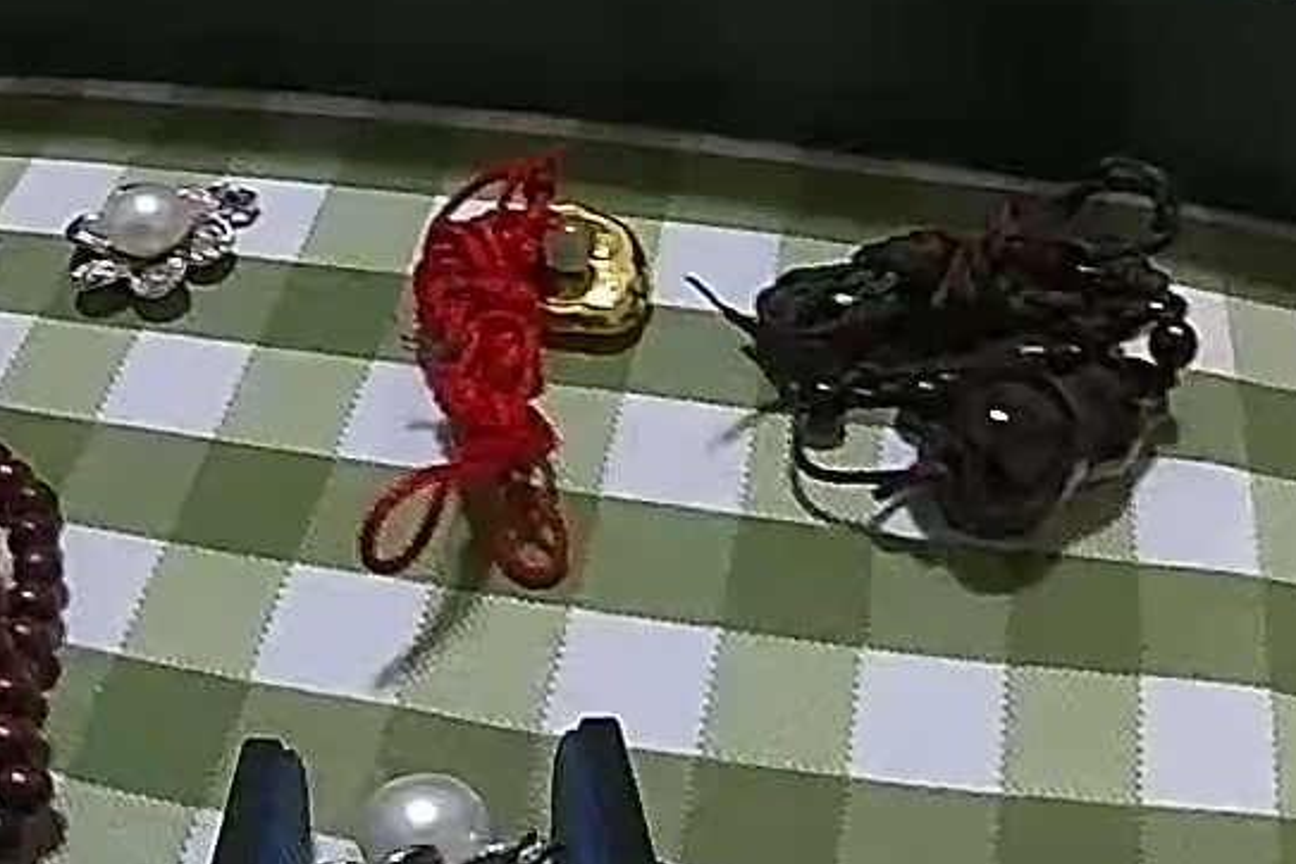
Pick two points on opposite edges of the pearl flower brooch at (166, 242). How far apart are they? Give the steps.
True size ≈ 2.1 cm
Endpoints: (70, 242), (235, 242)
Size in pixels = 235 - 70 = 165 px
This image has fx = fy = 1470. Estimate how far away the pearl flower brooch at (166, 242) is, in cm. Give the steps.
Depth = focal length × true size / size in pixels = 1470 × 2.1 / 165 = 18.7 cm
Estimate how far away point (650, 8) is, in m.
0.173
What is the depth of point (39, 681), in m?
0.136
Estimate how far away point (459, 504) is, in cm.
15.2
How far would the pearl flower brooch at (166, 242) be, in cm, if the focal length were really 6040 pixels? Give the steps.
Depth = focal length × true size / size in pixels = 6040 × 2.1 / 165 = 76.9 cm
